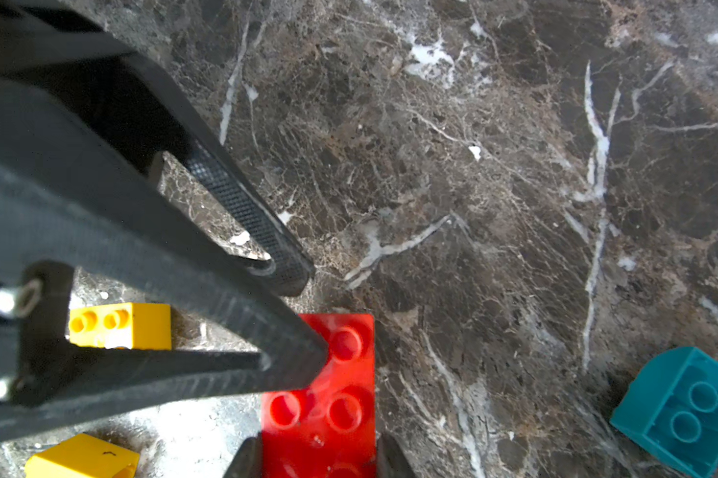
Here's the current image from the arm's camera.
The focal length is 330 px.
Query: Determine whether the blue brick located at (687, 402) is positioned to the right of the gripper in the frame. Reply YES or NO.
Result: YES
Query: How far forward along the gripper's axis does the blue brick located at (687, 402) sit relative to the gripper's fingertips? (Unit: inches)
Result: about 2.0in
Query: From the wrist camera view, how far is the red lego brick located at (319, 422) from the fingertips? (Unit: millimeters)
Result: about 15mm
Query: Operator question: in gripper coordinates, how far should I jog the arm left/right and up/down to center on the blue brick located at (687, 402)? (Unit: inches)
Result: 6.9in to the right and 1.4in down
